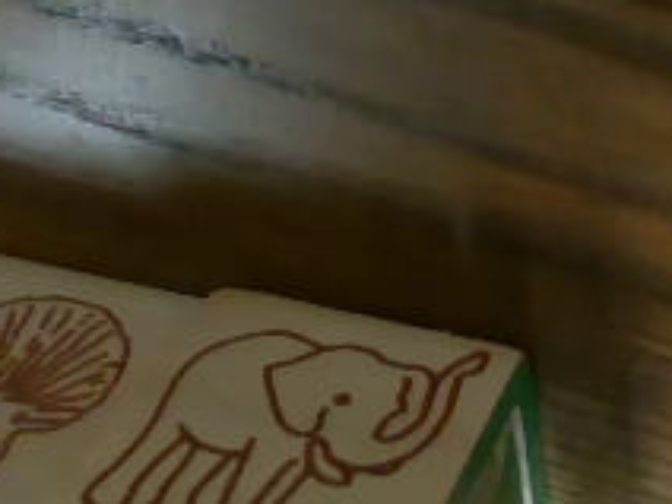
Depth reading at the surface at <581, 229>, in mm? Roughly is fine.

75mm

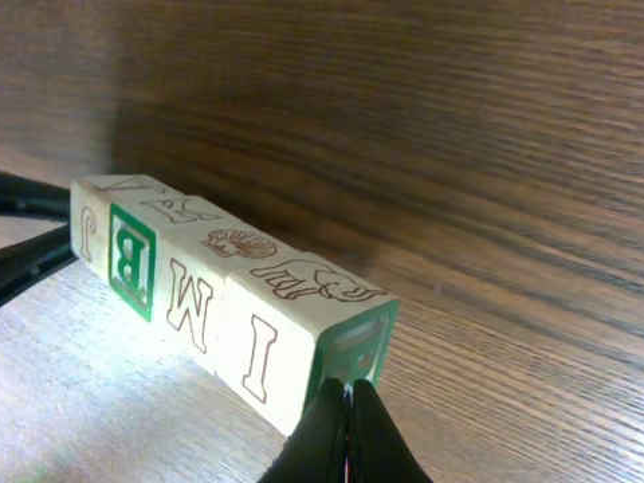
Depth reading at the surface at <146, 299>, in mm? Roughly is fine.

133mm

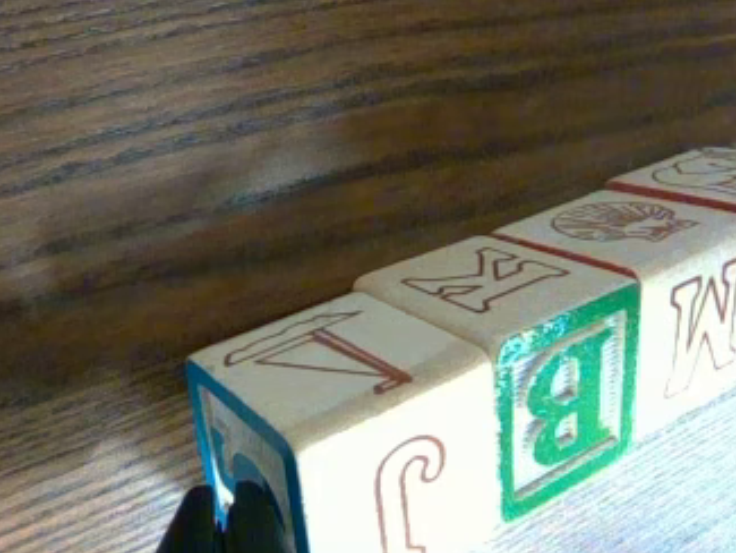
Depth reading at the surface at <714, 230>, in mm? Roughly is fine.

129mm

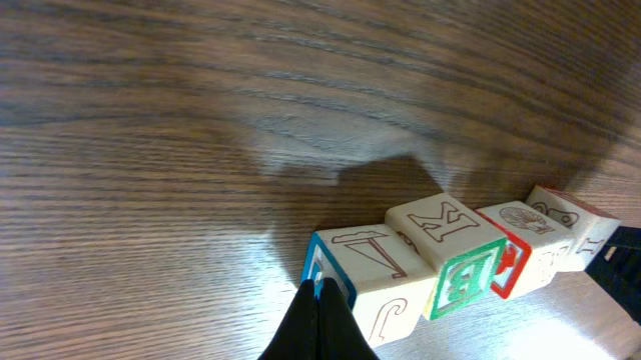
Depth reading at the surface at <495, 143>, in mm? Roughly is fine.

133mm

